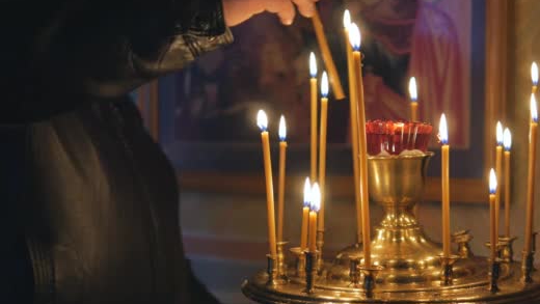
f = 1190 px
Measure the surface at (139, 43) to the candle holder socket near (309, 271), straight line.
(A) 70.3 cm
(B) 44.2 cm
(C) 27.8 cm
C

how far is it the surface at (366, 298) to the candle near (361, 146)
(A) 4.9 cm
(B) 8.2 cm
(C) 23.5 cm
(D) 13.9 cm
D

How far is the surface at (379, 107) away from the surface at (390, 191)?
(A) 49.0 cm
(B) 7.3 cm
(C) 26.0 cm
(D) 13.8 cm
A

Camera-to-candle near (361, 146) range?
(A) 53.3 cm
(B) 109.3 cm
B

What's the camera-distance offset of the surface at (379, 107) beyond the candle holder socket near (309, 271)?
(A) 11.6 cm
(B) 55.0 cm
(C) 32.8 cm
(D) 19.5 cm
B

